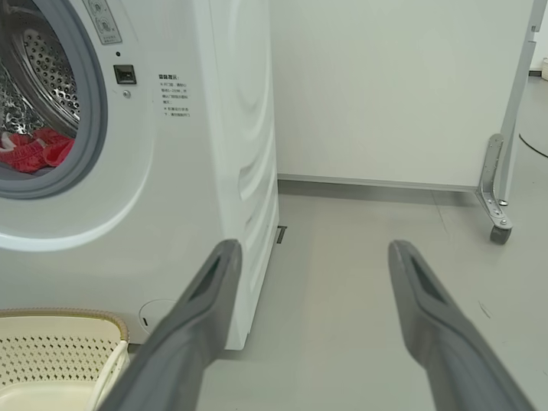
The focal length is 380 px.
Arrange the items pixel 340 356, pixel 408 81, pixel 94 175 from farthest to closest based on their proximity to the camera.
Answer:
pixel 408 81, pixel 340 356, pixel 94 175

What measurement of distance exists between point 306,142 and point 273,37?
27.2cm

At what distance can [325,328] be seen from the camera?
2.284 feet

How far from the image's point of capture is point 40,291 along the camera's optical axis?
0.601 meters

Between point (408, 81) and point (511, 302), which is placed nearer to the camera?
point (511, 302)

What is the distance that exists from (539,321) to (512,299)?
7.0 centimetres

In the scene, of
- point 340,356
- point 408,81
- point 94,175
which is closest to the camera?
point 94,175

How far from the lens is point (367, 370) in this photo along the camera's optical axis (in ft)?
1.970

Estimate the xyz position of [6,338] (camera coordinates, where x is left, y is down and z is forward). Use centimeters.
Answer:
(41.0, 20.4, 57.3)

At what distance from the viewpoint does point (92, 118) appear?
47.1 cm

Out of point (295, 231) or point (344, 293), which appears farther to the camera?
point (295, 231)

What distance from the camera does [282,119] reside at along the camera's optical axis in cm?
105.1

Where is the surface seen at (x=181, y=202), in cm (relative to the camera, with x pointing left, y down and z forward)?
(11.8, -0.3, 49.1)

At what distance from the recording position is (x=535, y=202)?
43.64 inches

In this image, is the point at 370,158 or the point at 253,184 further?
the point at 370,158

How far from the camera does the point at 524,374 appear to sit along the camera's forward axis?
56.8 centimetres

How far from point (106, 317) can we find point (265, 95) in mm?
519

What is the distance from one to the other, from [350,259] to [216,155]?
539mm

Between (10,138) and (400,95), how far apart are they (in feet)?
2.711

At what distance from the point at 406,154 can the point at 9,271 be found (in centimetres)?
92.3

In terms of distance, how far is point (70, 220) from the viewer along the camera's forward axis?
0.547 m

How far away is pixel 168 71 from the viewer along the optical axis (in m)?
0.419

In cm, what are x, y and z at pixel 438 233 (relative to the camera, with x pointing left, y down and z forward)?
(-43.8, 7.4, 97.7)
